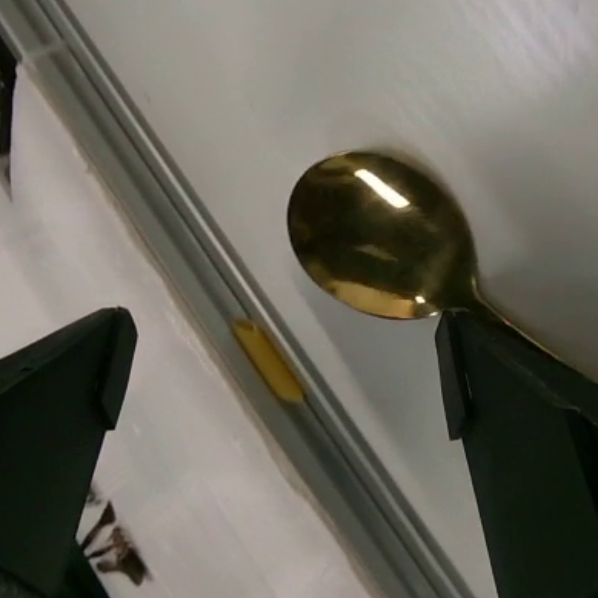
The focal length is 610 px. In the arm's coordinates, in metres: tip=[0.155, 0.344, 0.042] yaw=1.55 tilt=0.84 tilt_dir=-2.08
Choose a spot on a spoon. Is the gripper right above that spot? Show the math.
Spoon: at (380, 235)
Where the gripper would land: (335, 293)
Error right in the picture ≈ 0.011 m
Error up in the picture ≈ 0.020 m
Picture right, in the arm's axes = (cos(yaw), sin(yaw)) = (cos(1.55), sin(1.55)) = (0.021, 1.000)
Picture up, in the arm's axes = (-sin(yaw), cos(yaw)) = (-1.000, 0.021)
Move = error right · picture right + error up · picture up = 0.011 · (0.021, 1.000) + 0.020 · (-1.000, 0.021) = (-0.020, 0.011) m
Target = tip + move = (0.155, 0.344) + (-0.020, 0.011) = (0.135, 0.355) m
Distance to move = √((-0.020)² + 0.011²) = 0.023 m
Lined up (within 0.02 m)? 0.023 ≥ 0.02, so no
